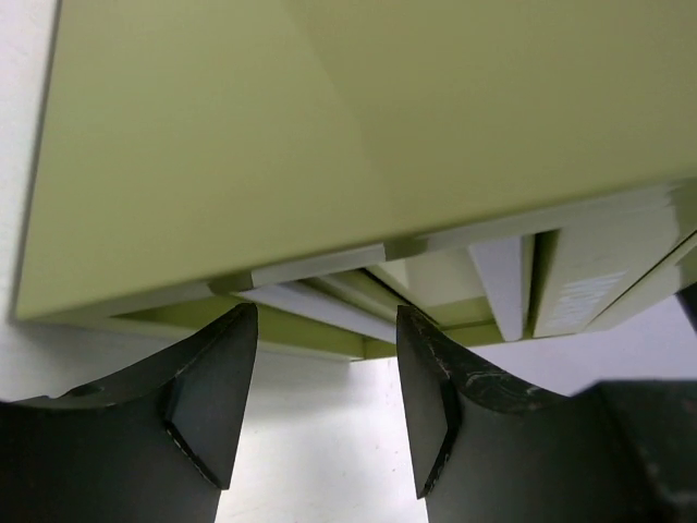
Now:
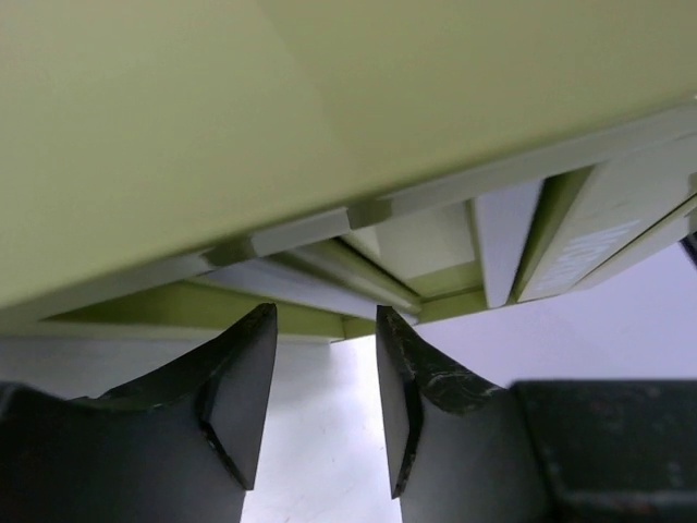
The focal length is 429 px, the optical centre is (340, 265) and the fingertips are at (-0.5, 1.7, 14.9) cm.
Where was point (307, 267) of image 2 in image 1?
[333, 292]
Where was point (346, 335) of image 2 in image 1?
[366, 355]
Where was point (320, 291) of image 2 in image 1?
[343, 313]
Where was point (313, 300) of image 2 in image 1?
[335, 319]
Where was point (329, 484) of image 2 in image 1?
[338, 496]
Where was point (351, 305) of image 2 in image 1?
[372, 327]
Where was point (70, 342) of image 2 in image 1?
[125, 337]
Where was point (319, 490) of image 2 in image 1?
[327, 501]
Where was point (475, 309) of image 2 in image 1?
[493, 341]
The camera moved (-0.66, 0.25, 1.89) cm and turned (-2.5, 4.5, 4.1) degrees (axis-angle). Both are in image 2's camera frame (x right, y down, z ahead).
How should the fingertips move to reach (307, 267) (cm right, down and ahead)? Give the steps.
In image 1: (333, 292)
Lens distortion: small
Corrected for the turn = (333, 292) rotated by (2.5, -4.5, -4.1) degrees = (301, 275)
Parallax in y = 275 − 267 = 8 px, too small to triangulate
Depth ≈ 12.1 cm
Right of the camera = (x − centre x) × depth / focal length = (307 − 340) × 12.1 / 429 = -0.9 cm
Down from the camera = (y − centre y) × depth / focal length = (267 − 265) × 12.1 / 429 = 0.1 cm
Offset = (right, down, depth) − fingertips = (-0.9, 0.1, 12.1) − (-0.5, 1.7, 14.9) = (-0.4, -1.6, -2.8) cm
Between the fingers? no
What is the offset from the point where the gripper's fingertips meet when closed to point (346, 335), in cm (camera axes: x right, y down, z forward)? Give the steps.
In image 1: (366, 355)
Lens distortion: small
Corrected for the turn = (366, 355) rotated by (2.5, -4.5, -4.1) degrees = (338, 335)
Parallax in x = 338 − 346 = -8 px, too small to triangulate
Depth ≈ 33.6 cm
Right of the camera = (x − centre x) × depth / focal length = (346 − 340) × 33.6 / 429 = 0.5 cm
Down from the camera = (y − centre y) × depth / focal length = (335 − 265) × 33.6 / 429 = 5.5 cm
Offset = (right, down, depth) − fingertips = (0.5, 5.5, 33.6) − (-0.5, 1.7, 14.9) = (1.0, 3.8, 18.7) cm
Between the fingers? no
